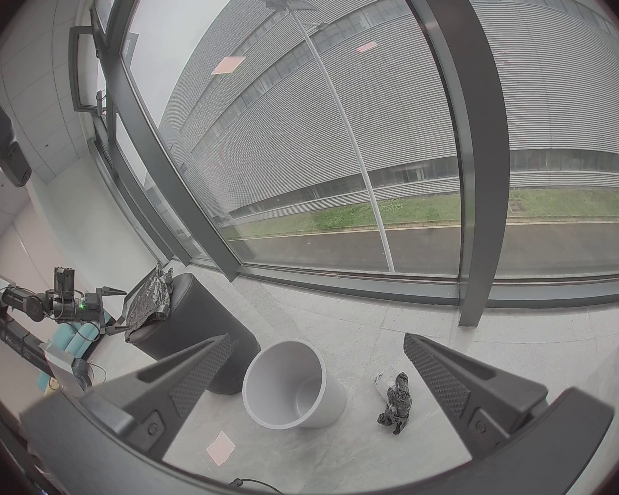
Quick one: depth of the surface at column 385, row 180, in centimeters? That's 49.0 centimeters.
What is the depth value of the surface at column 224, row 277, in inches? About 60.7 inches.
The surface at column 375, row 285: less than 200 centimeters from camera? yes
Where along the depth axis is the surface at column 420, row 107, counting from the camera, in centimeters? Approximately 31.9 centimeters.
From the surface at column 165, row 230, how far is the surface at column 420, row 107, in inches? 115.1 inches
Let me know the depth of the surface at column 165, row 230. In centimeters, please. Looks like 218.1 centimeters.
